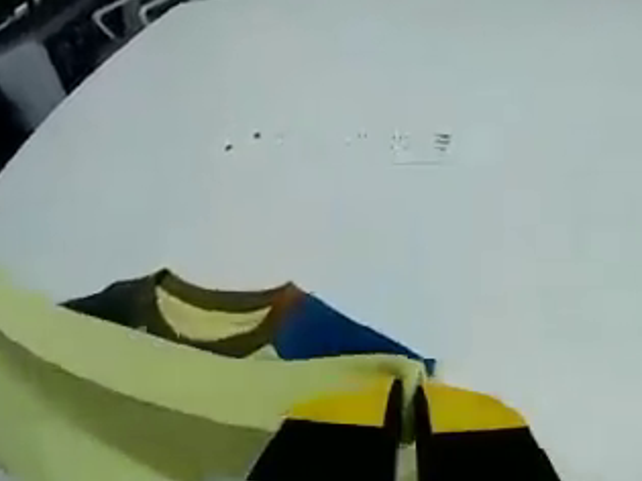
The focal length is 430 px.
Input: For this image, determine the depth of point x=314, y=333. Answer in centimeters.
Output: 28.6 centimeters from the camera.
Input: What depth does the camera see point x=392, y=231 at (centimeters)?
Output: Point x=392, y=231 sits about 33.5 centimeters away.
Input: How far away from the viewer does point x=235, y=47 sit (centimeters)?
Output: Maybe 65.3 centimeters.
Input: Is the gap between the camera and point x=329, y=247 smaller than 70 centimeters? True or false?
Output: true
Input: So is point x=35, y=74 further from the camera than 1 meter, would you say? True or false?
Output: true
